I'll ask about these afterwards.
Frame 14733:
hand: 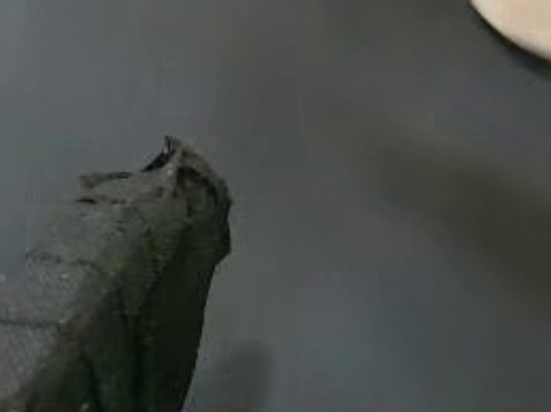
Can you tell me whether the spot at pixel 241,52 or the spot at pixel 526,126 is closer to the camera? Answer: The spot at pixel 526,126.
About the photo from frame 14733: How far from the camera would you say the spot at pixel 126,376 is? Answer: 3.0 inches.
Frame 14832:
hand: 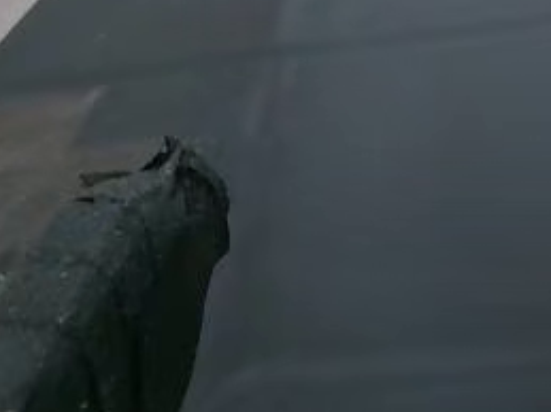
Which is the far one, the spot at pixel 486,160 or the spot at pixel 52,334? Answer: The spot at pixel 486,160.
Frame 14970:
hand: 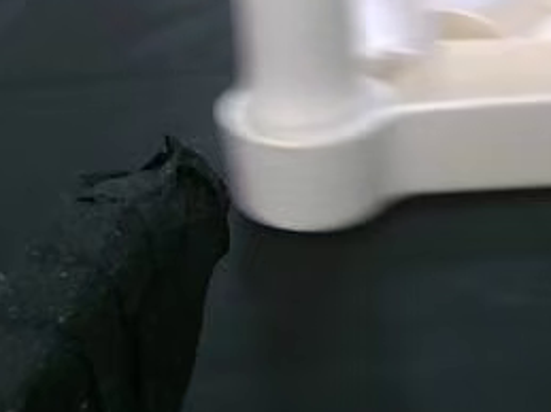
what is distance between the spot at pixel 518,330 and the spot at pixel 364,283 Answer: 1.8 inches.
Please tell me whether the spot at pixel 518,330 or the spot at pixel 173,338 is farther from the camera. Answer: The spot at pixel 518,330.
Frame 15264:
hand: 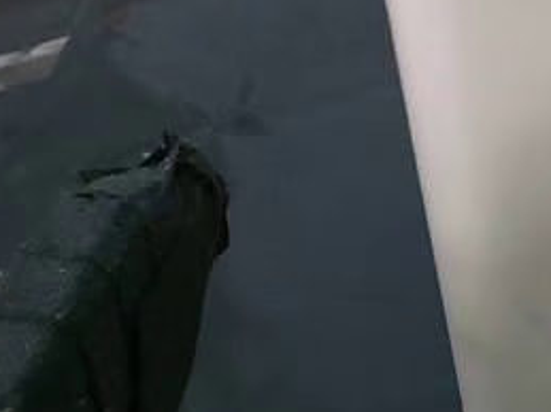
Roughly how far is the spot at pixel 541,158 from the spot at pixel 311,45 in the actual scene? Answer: 15.8 inches.
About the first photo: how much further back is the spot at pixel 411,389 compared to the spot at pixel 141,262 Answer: 2.0 inches.
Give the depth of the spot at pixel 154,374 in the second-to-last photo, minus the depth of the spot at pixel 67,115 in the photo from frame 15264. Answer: -15.2 inches.
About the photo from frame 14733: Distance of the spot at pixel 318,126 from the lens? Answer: 6.8 inches.
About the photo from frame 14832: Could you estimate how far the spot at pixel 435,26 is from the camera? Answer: 14.6 inches.
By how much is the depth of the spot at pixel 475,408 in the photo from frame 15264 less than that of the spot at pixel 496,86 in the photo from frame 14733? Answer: 3.8 inches.
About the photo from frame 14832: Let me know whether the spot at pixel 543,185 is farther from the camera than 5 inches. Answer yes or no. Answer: Yes.
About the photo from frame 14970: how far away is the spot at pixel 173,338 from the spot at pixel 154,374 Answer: 0.2 inches.
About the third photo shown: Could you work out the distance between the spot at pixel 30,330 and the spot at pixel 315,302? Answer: 7.1 inches.
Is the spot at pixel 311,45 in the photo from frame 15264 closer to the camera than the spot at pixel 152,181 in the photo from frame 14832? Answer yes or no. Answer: No.
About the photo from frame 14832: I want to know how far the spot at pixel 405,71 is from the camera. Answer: 13.5 inches.
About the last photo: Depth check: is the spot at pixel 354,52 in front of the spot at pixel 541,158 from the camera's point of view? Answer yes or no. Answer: No.
